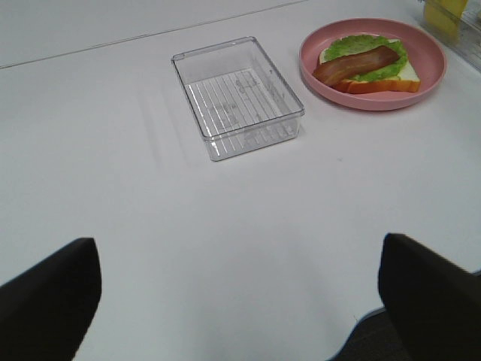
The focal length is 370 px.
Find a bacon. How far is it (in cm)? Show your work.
Position in the image: (331, 71)
Endpoints: (316, 78), (392, 50)
Size in the image = sqrt((392 - 316)^2 + (78 - 50)^2) = 81 px
Real size: about 12.2 cm
Distance from the camera = focal length * real size / size in the image = 370 * 12.2 / 81 = 55.7 cm
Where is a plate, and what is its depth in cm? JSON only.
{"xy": [426, 56], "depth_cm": 56.5}
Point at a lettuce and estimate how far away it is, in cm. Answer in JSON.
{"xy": [353, 44], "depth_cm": 57.9}
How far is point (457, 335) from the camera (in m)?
0.084
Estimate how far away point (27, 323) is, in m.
0.082
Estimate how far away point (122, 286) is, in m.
0.373
